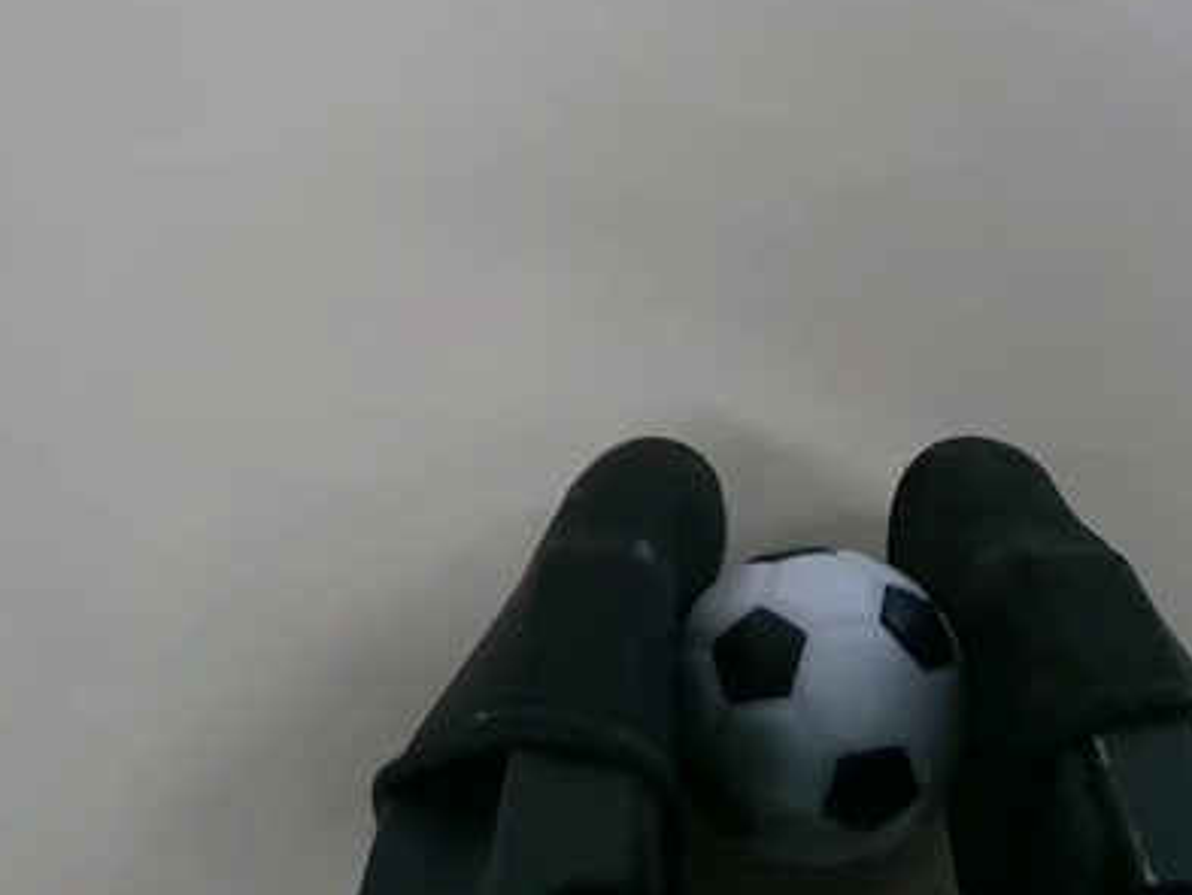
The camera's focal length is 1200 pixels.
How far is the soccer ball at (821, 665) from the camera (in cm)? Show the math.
Real size ≈ 2.0 cm
Edge pixels: (821, 550), (821, 863)
Apparent size = 863 − 550 = 313 px
Distance = focal length × real size ÷ apparent size = 1200 × 2.0 ÷ 313 = 7.7 cm
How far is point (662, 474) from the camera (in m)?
0.09
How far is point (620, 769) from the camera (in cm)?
6.1
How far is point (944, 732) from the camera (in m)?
0.07
